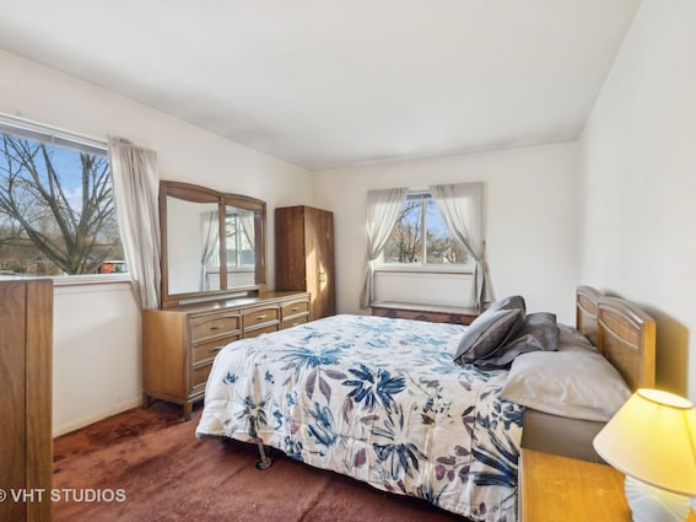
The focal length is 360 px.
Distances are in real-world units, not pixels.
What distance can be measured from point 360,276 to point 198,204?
2449 millimetres

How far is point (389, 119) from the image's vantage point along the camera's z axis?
11.2 feet

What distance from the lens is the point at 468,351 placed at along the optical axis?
197 centimetres

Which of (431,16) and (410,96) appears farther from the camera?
(410,96)

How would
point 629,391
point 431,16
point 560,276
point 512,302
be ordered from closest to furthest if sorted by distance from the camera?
point 629,391 < point 431,16 < point 512,302 < point 560,276

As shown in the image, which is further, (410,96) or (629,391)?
(410,96)

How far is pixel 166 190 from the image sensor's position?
124 inches

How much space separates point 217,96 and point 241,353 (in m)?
2.05

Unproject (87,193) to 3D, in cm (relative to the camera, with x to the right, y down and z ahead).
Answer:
(-201, -52, 274)

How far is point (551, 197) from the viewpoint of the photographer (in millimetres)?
4081

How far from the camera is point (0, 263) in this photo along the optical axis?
7.42 feet

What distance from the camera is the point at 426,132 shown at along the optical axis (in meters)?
3.75

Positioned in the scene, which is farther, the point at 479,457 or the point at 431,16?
the point at 431,16

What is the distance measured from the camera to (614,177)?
7.29 feet

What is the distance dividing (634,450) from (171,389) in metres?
2.98

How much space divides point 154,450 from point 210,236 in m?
1.97

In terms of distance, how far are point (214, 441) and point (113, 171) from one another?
7.08 ft

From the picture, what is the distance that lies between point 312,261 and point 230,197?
1339mm

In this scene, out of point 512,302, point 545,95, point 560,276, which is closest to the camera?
point 512,302

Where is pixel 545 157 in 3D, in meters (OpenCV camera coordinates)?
(2.25, -1.18, 4.12)

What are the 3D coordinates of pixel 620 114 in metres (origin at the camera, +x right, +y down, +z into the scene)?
(1.60, -0.86, 2.12)

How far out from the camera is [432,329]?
2.91 meters

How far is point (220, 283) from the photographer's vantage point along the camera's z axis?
372 centimetres
